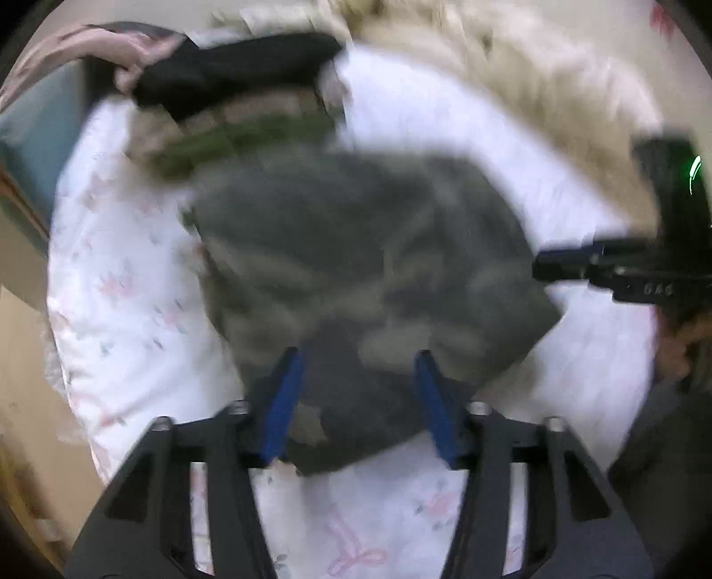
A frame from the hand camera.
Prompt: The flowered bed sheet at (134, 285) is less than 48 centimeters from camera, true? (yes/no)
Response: Yes

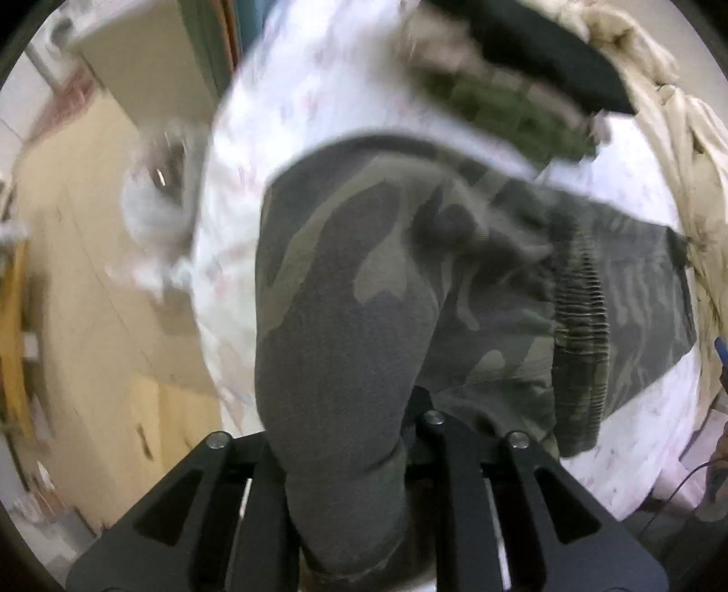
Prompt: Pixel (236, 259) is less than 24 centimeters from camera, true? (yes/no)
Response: Yes

